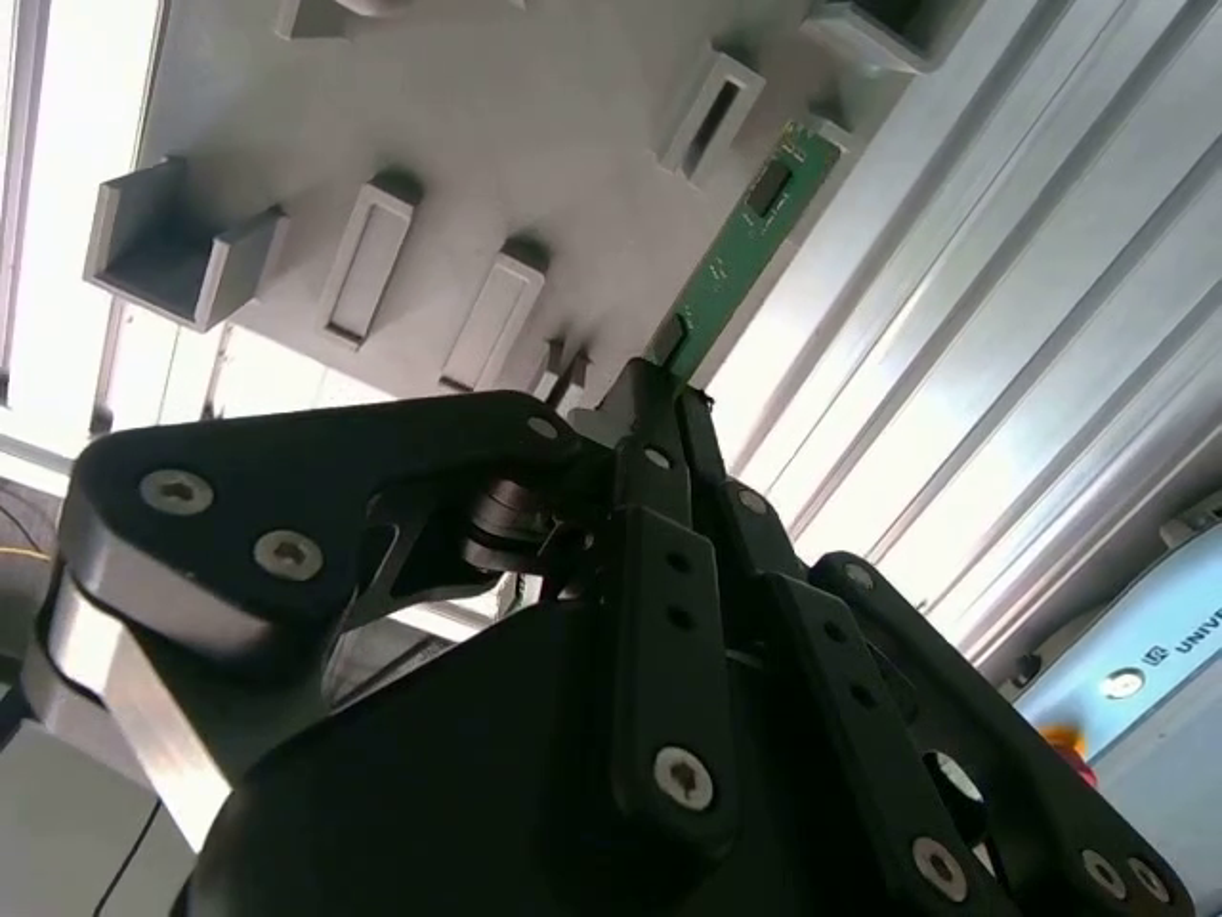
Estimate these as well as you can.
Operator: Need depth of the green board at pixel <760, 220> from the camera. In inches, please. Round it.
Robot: 6in.
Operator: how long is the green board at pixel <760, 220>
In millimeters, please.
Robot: 56mm.
